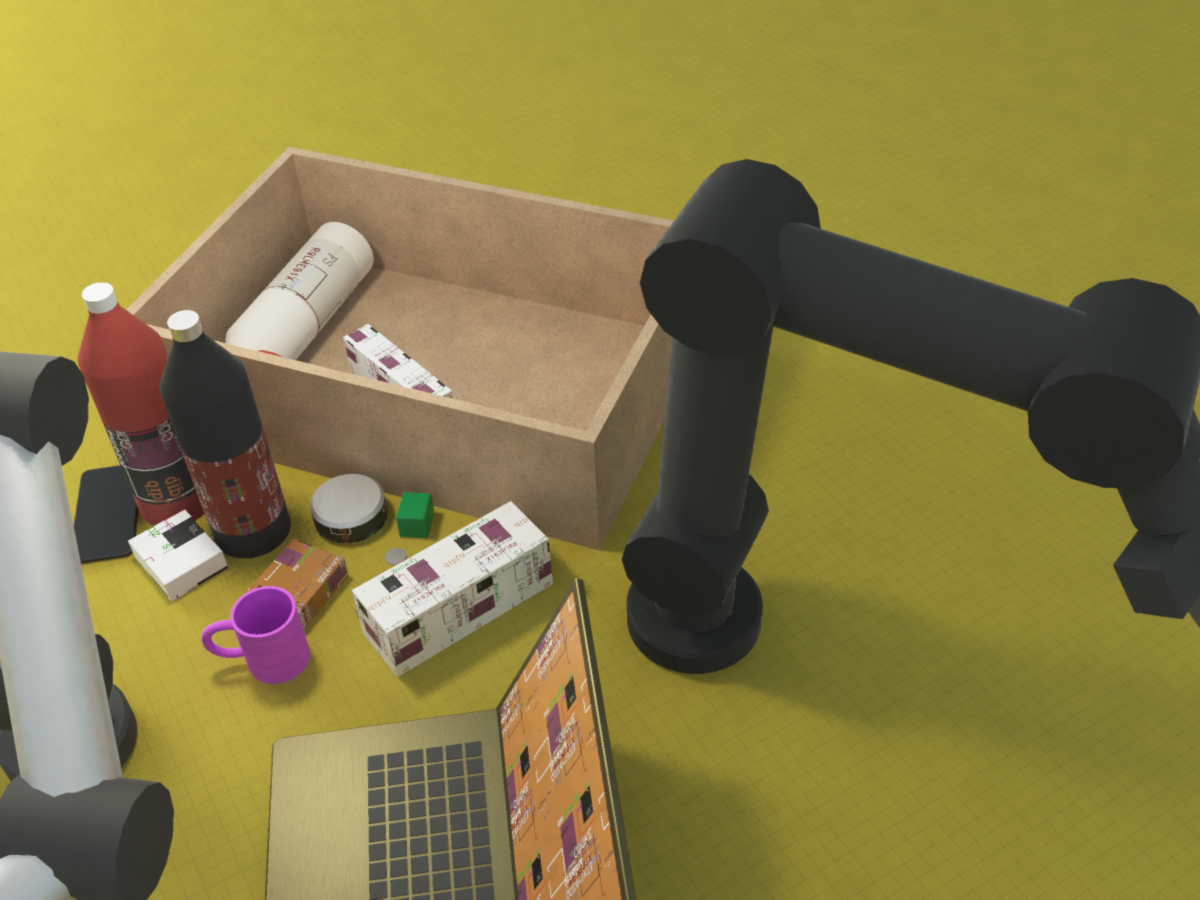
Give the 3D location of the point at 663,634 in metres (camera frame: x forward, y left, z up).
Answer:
(1.338, -0.065, -0.189)

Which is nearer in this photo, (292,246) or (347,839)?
(347,839)

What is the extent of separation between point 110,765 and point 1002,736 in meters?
0.821

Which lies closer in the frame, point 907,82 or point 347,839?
point 347,839

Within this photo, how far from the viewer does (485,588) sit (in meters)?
1.361

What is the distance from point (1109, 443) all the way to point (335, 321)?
1109 millimetres

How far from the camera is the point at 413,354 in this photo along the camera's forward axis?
1.714 meters

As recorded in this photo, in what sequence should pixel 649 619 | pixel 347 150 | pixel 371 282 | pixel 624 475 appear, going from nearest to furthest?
pixel 649 619 < pixel 624 475 < pixel 371 282 < pixel 347 150

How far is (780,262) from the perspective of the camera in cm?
99.4

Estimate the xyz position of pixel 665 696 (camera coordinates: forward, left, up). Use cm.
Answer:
(132.6, -6.7, -25.1)

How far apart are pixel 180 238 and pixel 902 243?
105.1 centimetres

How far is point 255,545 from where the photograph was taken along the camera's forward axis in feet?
4.804

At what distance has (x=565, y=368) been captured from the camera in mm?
1684

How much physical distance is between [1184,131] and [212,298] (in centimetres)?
148.7

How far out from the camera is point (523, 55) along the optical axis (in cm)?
228.0

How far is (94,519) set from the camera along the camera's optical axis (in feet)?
4.973

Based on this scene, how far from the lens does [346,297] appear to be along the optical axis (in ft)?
5.795
